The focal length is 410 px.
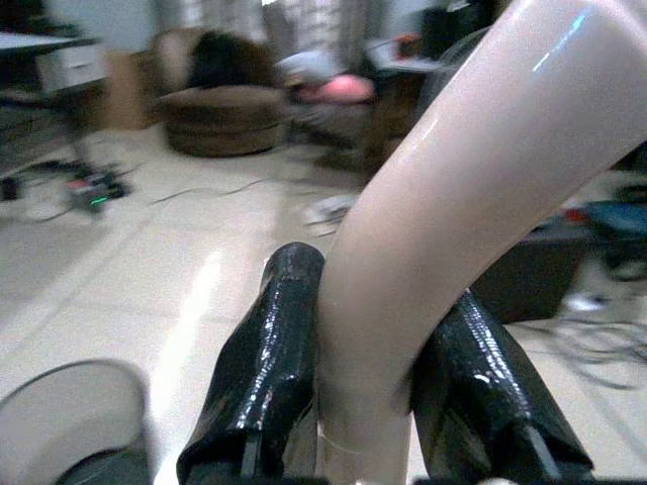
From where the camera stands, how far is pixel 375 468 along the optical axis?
0.280 ft

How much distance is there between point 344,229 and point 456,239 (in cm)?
1.9

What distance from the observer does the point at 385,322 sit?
6.4cm

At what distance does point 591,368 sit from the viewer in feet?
3.44

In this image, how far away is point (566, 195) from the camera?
6.2cm

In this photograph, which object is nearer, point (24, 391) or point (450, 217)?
point (450, 217)

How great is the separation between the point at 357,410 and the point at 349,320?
20 millimetres

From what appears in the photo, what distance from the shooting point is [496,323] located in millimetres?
65

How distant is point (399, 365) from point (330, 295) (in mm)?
17

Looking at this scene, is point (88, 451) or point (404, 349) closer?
point (404, 349)

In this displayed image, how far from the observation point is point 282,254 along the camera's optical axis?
87 millimetres

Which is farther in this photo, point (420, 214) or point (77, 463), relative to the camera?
point (77, 463)

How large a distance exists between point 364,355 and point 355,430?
0.84 inches

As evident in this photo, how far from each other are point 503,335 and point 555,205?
0.069 feet

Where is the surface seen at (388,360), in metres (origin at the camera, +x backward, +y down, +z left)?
(-0.068, 0.020, -0.010)

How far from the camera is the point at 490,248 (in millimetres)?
61

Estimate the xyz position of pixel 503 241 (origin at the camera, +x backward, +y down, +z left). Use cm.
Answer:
(-6.1, 0.1, -2.6)

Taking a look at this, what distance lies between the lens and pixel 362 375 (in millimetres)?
70

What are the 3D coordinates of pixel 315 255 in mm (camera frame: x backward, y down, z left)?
(-88, 4, 2)

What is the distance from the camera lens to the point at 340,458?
0.281ft
